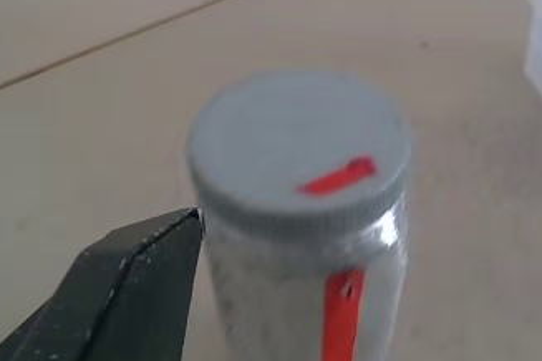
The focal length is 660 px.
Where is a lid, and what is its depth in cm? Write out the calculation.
Position in the image: (300, 151)
Endpoints: (188, 153), (410, 153)
Span in the image = 410 - 188 = 222 px
True span ≈ 4.6 cm
Depth = focal length × true span / span in the image = 660 × 4.6 / 222 = 13.7 cm
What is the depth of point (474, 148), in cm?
28.9
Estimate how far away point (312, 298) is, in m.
0.144
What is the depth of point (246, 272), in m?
0.141
